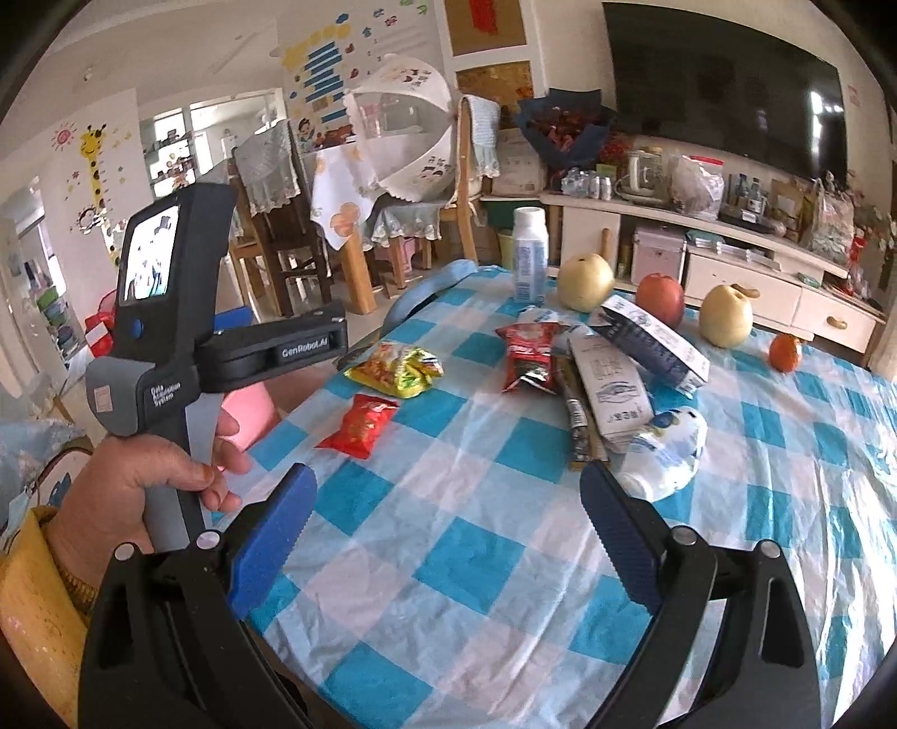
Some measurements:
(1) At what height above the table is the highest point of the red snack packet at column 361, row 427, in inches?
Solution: 0.9 inches.
